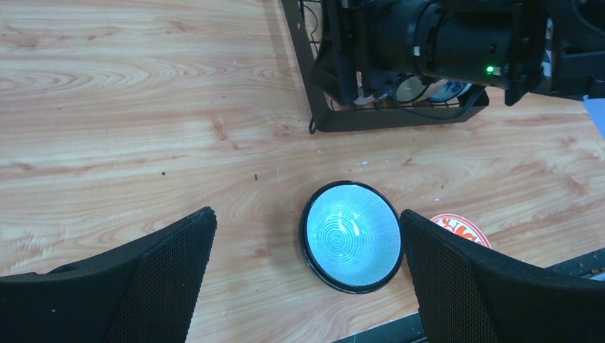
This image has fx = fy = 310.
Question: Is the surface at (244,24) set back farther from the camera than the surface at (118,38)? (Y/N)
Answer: Y.

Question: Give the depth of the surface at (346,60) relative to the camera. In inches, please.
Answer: 10.5

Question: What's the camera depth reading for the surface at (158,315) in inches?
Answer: 3.7

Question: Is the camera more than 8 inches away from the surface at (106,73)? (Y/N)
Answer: Y.

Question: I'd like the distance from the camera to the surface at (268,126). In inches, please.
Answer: 17.0

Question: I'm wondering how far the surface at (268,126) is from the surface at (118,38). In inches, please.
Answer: 9.3

